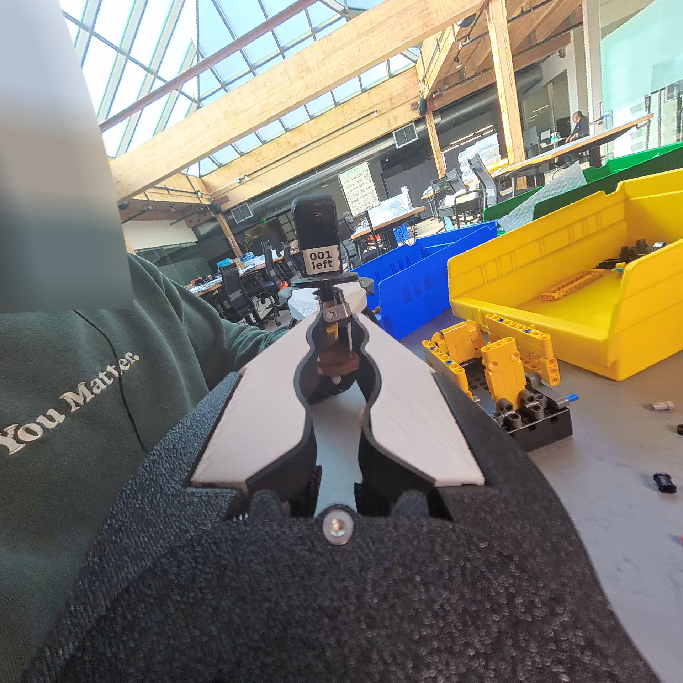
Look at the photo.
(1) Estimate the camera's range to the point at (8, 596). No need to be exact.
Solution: 0.15 meters
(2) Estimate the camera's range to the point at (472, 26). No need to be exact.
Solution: 4.42 meters
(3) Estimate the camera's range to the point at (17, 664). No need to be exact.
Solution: 0.15 meters
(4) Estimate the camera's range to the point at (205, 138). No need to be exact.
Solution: 4.51 meters
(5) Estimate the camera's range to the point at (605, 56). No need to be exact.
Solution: 4.11 meters
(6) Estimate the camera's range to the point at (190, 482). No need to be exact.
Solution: 0.06 meters
